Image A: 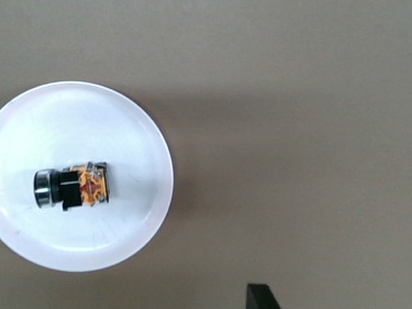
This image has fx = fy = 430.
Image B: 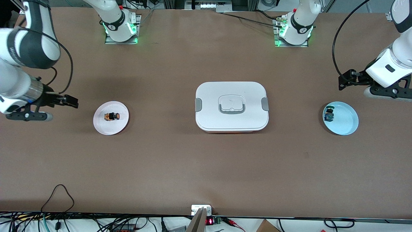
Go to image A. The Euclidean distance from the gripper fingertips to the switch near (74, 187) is 22.8cm.
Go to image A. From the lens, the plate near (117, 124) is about 40.2cm away.
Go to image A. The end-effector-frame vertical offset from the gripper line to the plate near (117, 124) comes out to 4.5cm up.
